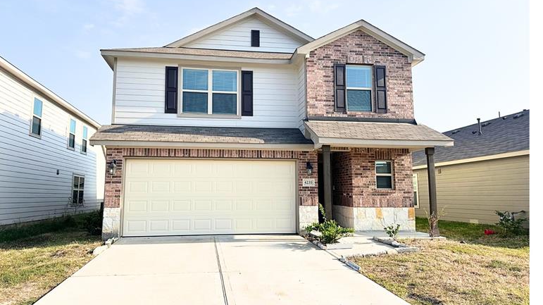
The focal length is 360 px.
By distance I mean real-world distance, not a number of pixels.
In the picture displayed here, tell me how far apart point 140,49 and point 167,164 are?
3870 millimetres

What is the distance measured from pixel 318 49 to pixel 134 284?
833 centimetres

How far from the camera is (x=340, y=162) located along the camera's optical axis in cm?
1183

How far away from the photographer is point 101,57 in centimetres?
1062

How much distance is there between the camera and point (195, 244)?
886 centimetres

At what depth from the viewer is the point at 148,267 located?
262 inches

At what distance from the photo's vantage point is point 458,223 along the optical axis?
566 inches

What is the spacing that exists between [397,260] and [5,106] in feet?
38.0

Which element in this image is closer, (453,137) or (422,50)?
(422,50)

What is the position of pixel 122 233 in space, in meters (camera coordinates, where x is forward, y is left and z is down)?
(9.70, 4.00, 2.18)

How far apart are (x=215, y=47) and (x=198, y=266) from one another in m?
8.37

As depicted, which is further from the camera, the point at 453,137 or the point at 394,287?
the point at 453,137

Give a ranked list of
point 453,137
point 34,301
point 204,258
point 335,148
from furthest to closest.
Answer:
point 453,137 → point 335,148 → point 204,258 → point 34,301

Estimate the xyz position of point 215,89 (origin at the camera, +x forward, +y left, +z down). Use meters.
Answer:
(11.16, 1.72, -1.96)

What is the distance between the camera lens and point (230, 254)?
777cm

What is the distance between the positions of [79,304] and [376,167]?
28.8ft

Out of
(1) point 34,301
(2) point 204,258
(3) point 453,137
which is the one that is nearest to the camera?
(1) point 34,301

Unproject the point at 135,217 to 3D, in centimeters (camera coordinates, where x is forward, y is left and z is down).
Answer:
(986, 372, 177)

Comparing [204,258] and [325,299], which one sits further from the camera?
[204,258]

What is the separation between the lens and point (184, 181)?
10091 millimetres

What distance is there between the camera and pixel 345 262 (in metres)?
7.15

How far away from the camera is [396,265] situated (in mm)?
6871

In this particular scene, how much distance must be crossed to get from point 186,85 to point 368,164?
19.8 feet
